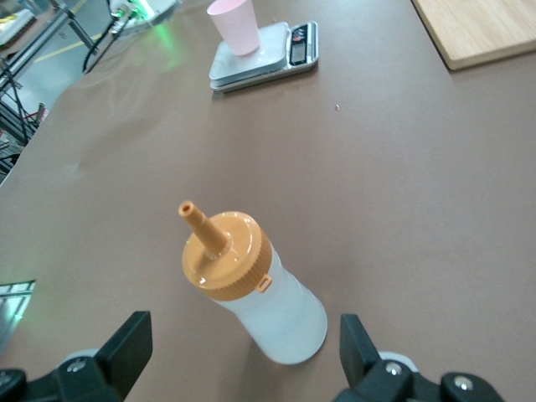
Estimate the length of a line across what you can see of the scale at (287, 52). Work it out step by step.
Actual span ~ 20.3 cm
Edge pixels: (210, 68), (317, 40)
Span in the image = sqrt((317 - 210)**2 + (68 - 40)**2) = 111 px
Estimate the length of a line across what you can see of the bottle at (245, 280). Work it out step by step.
Actual span ~ 4.6 cm
Edge pixels: (222, 305), (275, 251)
Span in the image = sqrt((275 - 222)**2 + (305 - 251)**2) = 76 px
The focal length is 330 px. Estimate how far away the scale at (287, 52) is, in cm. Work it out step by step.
Distance = focal length * actual span / span in the image = 330 * 20.3 / 111 = 60.4 cm
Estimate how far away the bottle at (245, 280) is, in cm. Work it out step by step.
Distance = focal length * actual span / span in the image = 330 * 4.6 / 76 = 20.0 cm
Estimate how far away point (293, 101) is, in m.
0.523
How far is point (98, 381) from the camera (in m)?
0.100
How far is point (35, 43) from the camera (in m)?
1.544
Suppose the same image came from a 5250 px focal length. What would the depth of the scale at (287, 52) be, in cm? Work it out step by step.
Distance = focal length * actual span / span in the image = 5250 * 20.3 / 111 = 960.1 cm
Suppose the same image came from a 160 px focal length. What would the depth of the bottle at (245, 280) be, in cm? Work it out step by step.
Distance = focal length * actual span / span in the image = 160 * 4.6 / 76 = 9.7 cm
